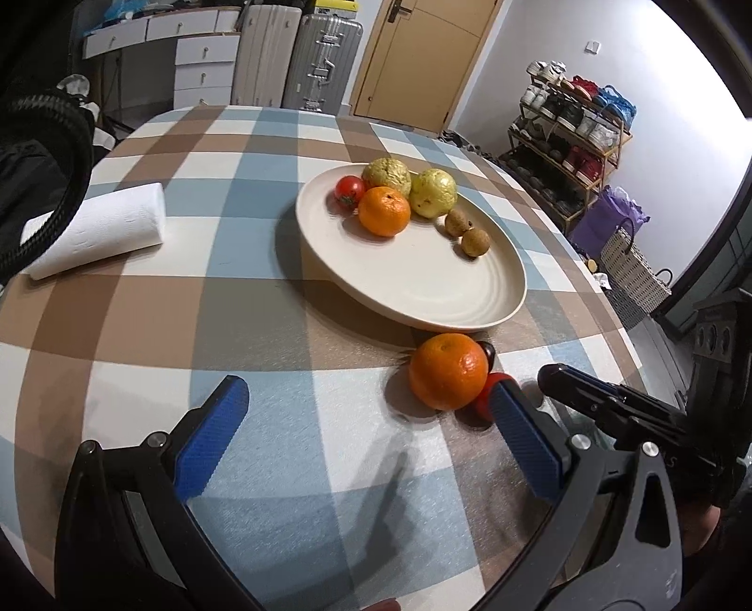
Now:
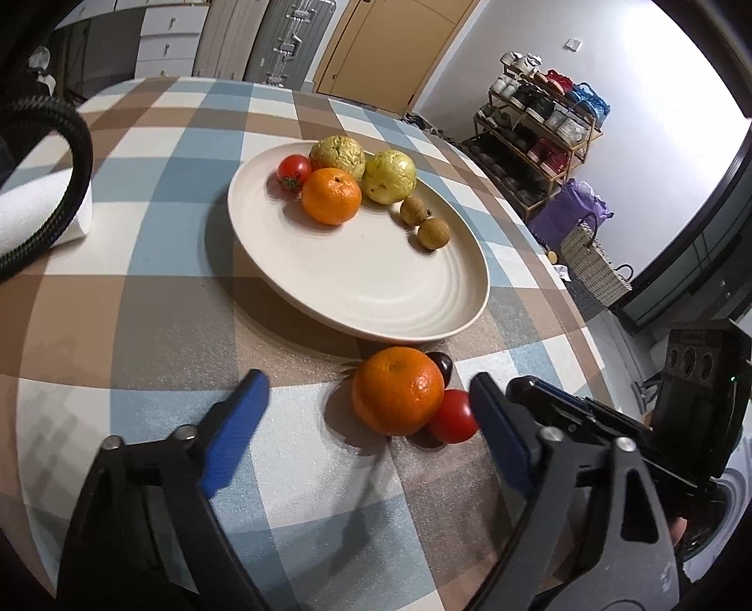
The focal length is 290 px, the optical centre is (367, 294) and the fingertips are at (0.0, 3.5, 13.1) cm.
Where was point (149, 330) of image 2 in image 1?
[229, 321]
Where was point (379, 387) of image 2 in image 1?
[433, 363]
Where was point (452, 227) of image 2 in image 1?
[491, 235]
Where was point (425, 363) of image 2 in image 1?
[471, 344]
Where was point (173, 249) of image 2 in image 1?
[246, 256]
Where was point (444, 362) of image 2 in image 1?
[488, 349]
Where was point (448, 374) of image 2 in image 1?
[492, 359]
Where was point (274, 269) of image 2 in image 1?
[342, 272]
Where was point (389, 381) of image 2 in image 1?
[440, 357]
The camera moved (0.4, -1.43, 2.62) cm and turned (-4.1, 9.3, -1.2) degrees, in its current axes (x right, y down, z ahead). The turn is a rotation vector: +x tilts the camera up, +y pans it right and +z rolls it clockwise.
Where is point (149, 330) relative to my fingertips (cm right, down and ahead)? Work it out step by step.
In image 1: (229, 321)
Lens distortion: too large to triangulate
Depth by eye ≈ 11.1 cm
Right of the camera ≈ -10.7 cm
Down from the camera ≈ 1.7 cm
From the fingertips = (right, down, depth) - fingertips = (-10.7, 1.7, 11.1) - (0.0, 3.5, 13.1) = (-10.7, -1.8, -2.0) cm
If I closed now, would that point be between the fingertips? no
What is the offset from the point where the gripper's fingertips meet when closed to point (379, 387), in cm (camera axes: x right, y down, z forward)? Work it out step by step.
In image 1: (433, 363)
Lens distortion: small
With the camera's turn undone = (433, 363) rotated by (4.1, -9.3, 1.2) degrees = (383, 341)
Shift in y = 341 - 387 = -46 px
Pixels from centre = 341 - 294 = 47 px
Depth = (focal length · move down - pixels from centre · move ahead) / shift = (290 · (-1.43) - 47 · 2.62) / (-46) = (-414.7 - 123.14) / (-46) = -537.84 / (-46) = 11.7 cm
Right of the camera = (x - centre x) · depth / focal length = (379 - 367) · 11.7 / 290 = 0.5 cm
Down from the camera = (y - centre y) · depth / focal length = (387 - 294) · 11.7 / 290 = 3.8 cm
From the fingertips = (right, down, depth) - fingertips = (0.5, 3.8, 11.7) - (0.0, 3.5, 13.1) = (0.5, 0.3, -1.4) cm
If I closed now, would that point be between the fingertips? yes
